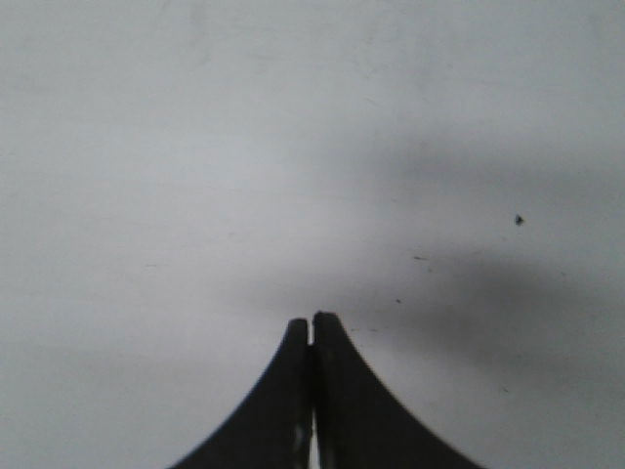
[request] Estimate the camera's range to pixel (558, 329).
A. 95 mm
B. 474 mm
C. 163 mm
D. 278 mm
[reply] D.
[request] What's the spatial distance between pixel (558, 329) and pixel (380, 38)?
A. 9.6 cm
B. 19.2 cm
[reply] B.
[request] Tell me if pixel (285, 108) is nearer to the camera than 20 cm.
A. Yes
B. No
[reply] B.
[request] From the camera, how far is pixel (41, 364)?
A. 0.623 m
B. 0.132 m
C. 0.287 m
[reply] C.
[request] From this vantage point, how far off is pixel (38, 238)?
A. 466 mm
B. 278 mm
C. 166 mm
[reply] B.
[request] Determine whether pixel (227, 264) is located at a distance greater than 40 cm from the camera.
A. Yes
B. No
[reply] B.
